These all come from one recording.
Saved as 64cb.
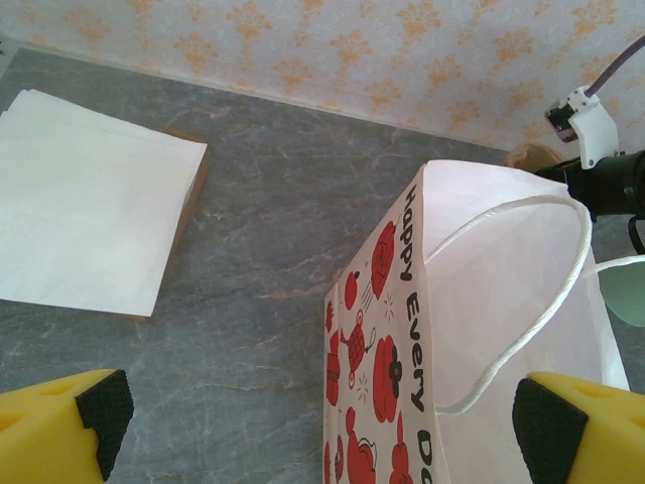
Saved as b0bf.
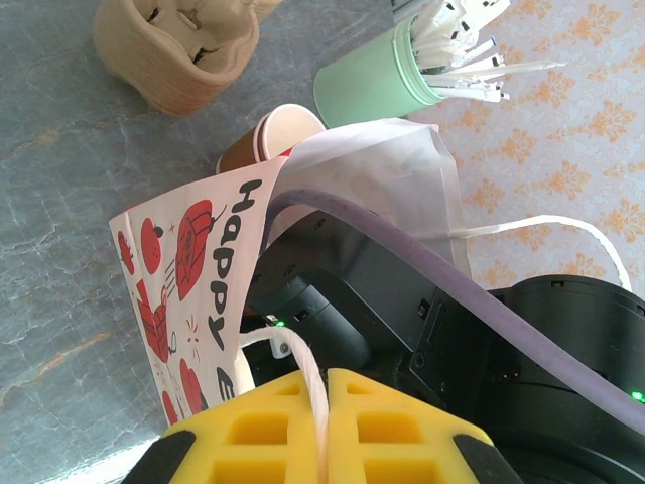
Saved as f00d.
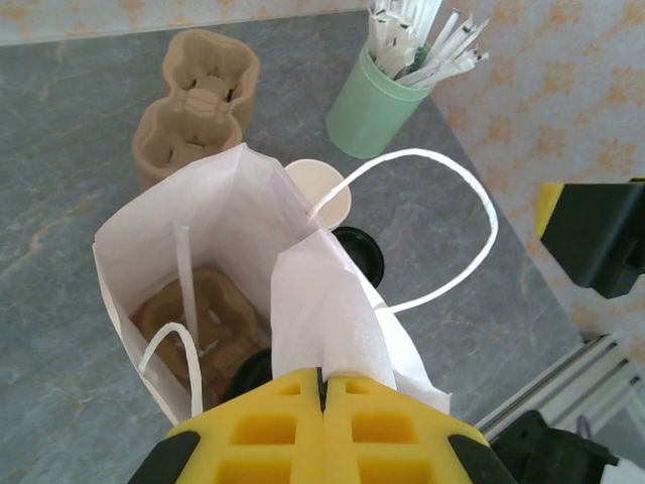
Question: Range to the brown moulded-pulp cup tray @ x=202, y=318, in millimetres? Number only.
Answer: 451

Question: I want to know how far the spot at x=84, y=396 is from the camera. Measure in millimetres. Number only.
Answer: 399

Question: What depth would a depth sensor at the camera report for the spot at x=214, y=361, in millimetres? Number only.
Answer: 422

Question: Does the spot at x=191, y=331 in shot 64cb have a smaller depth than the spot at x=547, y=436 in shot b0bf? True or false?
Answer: false

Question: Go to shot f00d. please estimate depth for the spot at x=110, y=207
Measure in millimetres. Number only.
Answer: 475

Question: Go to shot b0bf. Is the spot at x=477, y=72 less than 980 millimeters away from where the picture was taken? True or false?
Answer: true

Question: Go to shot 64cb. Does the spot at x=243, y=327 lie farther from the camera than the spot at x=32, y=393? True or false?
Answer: true

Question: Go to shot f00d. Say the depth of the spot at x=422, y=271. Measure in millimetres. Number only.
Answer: 580

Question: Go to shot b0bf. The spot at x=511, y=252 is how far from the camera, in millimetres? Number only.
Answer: 660

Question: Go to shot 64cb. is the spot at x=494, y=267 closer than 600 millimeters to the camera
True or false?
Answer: true

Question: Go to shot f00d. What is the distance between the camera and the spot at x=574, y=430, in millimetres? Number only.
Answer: 555

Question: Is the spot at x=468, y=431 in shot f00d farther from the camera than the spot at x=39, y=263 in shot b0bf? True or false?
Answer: false

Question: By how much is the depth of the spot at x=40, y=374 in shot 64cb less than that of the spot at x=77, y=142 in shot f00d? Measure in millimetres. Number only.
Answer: 120

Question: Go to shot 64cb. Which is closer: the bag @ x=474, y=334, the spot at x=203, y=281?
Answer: bag @ x=474, y=334

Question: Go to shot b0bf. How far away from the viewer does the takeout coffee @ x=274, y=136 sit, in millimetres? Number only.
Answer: 357

